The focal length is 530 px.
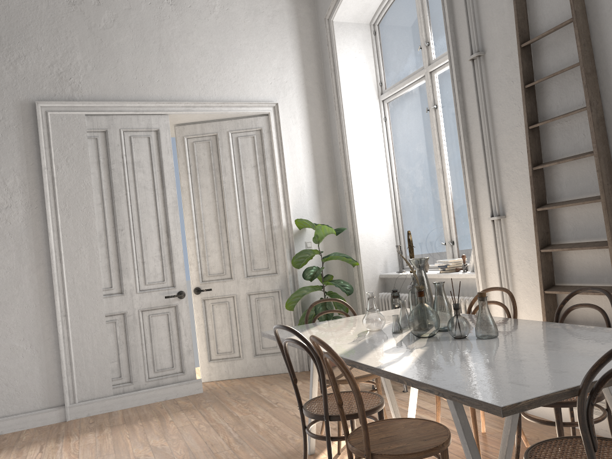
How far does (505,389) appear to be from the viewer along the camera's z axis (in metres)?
1.63

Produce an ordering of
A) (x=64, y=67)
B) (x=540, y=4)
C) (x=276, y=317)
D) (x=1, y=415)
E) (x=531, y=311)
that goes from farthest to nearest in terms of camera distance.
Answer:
(x=276, y=317) → (x=64, y=67) → (x=1, y=415) → (x=531, y=311) → (x=540, y=4)

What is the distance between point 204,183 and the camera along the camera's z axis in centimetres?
580

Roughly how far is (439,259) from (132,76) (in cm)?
354

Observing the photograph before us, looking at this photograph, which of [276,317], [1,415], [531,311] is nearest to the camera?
[531,311]

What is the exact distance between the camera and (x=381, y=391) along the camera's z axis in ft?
11.2

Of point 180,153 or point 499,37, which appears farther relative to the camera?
point 180,153

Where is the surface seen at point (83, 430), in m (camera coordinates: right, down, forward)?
(-1.86, 1.64, 4.43)

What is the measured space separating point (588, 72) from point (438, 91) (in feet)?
7.14

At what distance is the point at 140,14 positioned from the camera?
210 inches

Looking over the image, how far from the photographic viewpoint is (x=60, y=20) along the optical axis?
199 inches

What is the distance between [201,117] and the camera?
566 centimetres

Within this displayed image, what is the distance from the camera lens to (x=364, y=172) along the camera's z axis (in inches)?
227

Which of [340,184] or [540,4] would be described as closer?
[540,4]

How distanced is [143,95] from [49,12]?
1106mm

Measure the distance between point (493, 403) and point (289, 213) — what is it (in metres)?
4.36

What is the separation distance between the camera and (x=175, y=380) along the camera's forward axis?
5.22m

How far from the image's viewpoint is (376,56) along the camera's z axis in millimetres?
5891

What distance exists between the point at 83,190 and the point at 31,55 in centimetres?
133

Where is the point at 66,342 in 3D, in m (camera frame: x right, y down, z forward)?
(-2.20, 0.99, 4.85)

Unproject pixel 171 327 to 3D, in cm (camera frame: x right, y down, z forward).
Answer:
(-133, 93, 526)

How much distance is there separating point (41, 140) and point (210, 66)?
5.98ft

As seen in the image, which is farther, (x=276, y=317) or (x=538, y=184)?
(x=276, y=317)
